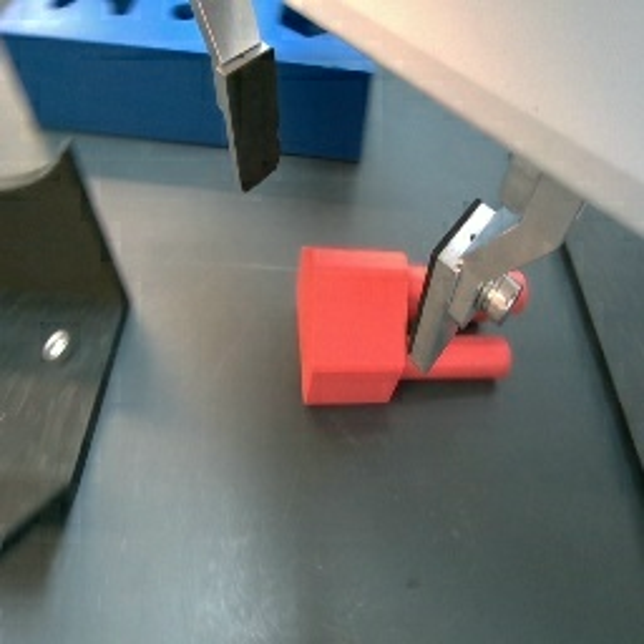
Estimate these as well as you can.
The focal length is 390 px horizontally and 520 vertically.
**Question:** The point at (x=240, y=182) — depth? No need to be exact. Spell it out.
**Answer:** Seventeen centimetres

**Question:** How far from the camera would you say the point at (x=177, y=413) is? No need to be exact. Spell it out.
**Answer:** Eighteen centimetres

**Question:** Between the point at (x=340, y=582) and the point at (x=114, y=212), what's closest to the camera?
**Answer:** The point at (x=340, y=582)

**Question:** In this picture, how far from the camera is the point at (x=84, y=134)? No need to be exact. Spell it out.
**Answer:** Twenty-seven centimetres

